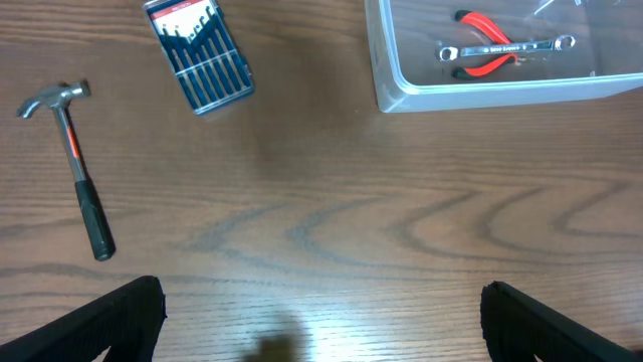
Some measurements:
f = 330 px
Suppose a camera move to centre the dark rounded handle near 101,240 is too small. Which side of centre will the dark rounded handle near 101,240 still be on, right or left?

Left.

To come at the hammer near 56,96 from its side facing away from the gripper, should you approach it from its right or left, in the camera's view?

Left.

